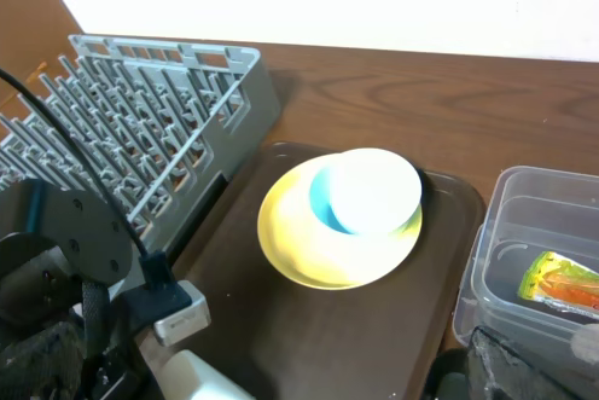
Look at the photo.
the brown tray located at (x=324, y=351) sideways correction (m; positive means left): -0.053
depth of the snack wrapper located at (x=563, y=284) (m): 0.335
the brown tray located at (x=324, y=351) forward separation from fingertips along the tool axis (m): 0.222
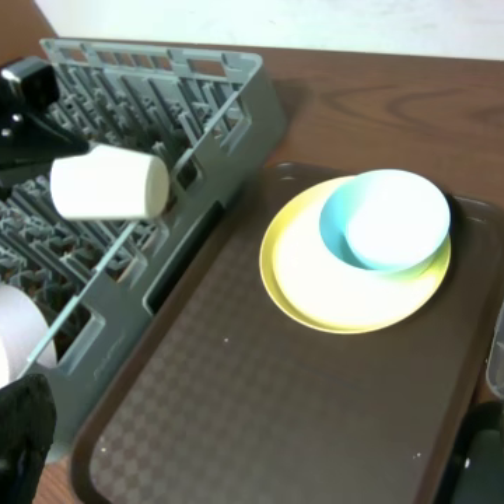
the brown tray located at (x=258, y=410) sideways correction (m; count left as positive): +0.013
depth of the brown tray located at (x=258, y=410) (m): 0.398
